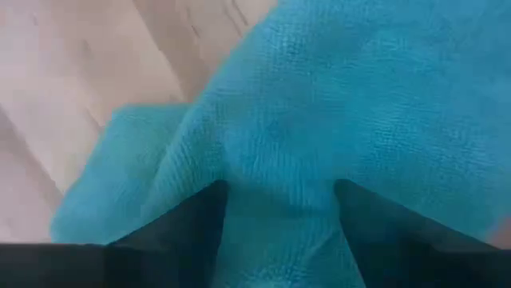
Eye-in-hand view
Input: How far left/right, up/down and in/out from the fingertips is the microfiber cloth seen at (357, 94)?
Output: right 28 mm / up 39 mm / forward 6 mm
